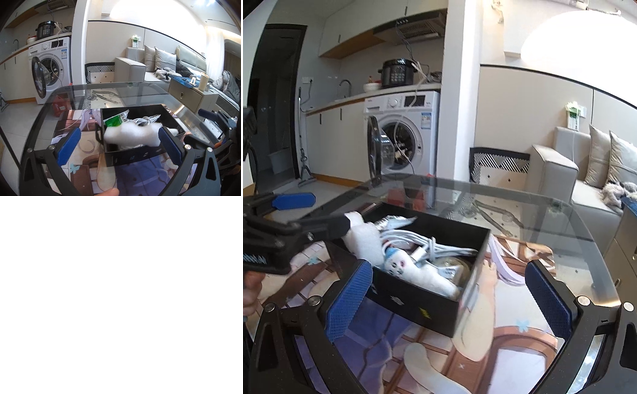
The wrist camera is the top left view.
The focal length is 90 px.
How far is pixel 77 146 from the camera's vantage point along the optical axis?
0.19m

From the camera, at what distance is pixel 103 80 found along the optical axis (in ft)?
5.40

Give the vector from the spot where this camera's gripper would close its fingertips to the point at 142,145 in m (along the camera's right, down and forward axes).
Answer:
(0.036, 0.038, 0.004)

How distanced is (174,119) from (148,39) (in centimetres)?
176.1

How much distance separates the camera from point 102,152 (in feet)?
0.62

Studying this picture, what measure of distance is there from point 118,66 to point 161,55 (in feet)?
2.26

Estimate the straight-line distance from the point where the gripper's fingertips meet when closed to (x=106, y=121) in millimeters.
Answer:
93

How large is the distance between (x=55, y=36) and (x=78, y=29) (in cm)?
29.3

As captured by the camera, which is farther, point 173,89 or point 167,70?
point 167,70

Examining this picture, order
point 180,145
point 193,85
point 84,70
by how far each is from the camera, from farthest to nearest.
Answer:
point 84,70
point 193,85
point 180,145

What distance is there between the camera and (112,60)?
59.31 inches

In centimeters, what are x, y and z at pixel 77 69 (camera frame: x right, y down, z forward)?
(-50.0, -36.2, 96.3)

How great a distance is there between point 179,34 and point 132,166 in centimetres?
255.8

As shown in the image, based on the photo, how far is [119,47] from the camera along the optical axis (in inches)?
55.42

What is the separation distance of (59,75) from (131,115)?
3.409ft

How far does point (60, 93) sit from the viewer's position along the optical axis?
0.43 metres

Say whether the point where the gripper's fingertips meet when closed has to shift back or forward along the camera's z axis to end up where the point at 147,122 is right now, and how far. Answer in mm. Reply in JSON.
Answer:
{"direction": "forward", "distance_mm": 78}

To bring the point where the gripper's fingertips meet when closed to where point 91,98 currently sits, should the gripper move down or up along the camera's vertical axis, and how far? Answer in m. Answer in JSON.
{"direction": "up", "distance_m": 0.046}

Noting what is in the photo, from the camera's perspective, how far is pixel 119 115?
0.21 meters

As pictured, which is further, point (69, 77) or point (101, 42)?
point (101, 42)

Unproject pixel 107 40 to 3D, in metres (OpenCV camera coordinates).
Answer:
(-0.208, -0.999, 1.301)

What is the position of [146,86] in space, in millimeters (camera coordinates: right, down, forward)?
(182, -93, 598)

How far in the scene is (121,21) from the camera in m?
1.17

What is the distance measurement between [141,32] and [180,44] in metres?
1.10

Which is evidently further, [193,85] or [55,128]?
[193,85]

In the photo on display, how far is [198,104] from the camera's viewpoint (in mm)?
549

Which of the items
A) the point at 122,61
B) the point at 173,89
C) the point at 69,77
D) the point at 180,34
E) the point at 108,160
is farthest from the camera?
the point at 180,34
